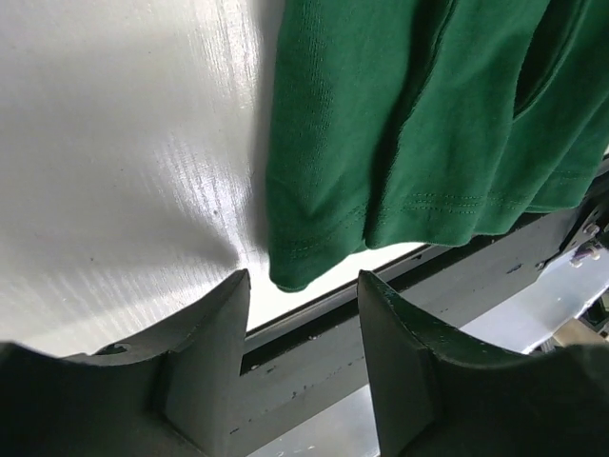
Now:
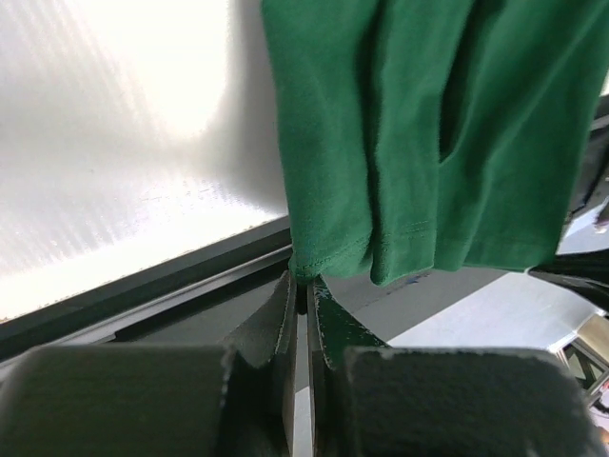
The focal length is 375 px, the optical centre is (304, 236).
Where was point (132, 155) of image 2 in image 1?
[57, 340]
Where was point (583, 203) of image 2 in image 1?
[559, 250]
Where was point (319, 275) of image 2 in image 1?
on the gripper
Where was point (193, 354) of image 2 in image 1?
on the gripper
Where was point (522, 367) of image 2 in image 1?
on the gripper
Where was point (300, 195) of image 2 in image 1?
moved
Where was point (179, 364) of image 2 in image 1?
on the gripper
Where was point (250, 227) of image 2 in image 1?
hidden
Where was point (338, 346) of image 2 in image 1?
on the gripper
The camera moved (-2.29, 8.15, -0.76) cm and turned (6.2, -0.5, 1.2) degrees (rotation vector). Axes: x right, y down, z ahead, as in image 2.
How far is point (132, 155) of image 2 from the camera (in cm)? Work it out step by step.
In image 1: (57, 340)
Lens distortion: small
Without the rotation = (57, 340) rotated by (-6.2, 0.5, -1.2) degrees = (55, 390)
Shift in y = 390 - 155 = 235 px
Pixels from centre = 390 - 236 = 154 px
Depth = (focal length × move down - pixels from centre × move ahead) / shift = (375 × 8.15 - 154 × (-0.76)) / 235 = (3056.25 - (-117.04)) / 235 = 3173.29 / 235 = 13.5 cm
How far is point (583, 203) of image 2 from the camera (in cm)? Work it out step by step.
In image 1: (559, 250)
Lens distortion: small
Without the rotation = (559, 250) rotated by (-6.2, 0.5, -1.2) degrees = (567, 286)
Shift in y = 286 - 203 = 83 px
Pixels from centre = 286 - 236 = 50 px
Depth = (focal length × move down - pixels from centre × move ahead) / shift = (375 × 8.15 - 50 × (-0.76)) / 83 = (3056.25 - (-38)) / 83 = 3094.25 / 83 = 37.3 cm
